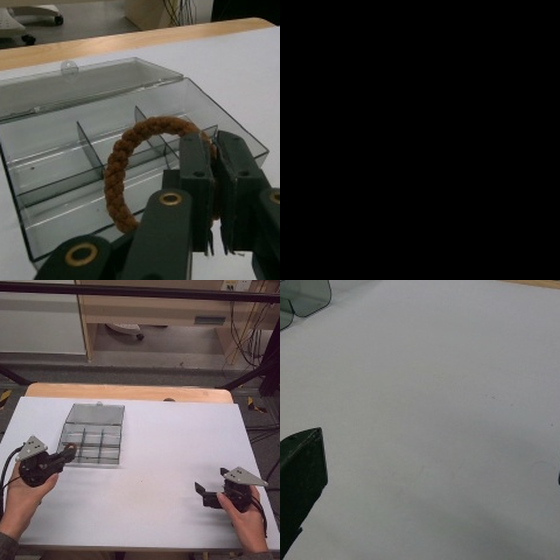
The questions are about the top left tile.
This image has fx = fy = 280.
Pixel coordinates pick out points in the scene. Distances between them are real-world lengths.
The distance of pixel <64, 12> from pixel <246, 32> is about 75 inches.
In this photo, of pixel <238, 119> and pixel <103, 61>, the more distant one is pixel <103, 61>.
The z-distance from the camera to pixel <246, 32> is 20 inches.
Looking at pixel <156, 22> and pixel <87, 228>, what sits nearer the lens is pixel <87, 228>.
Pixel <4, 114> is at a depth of 9 inches.
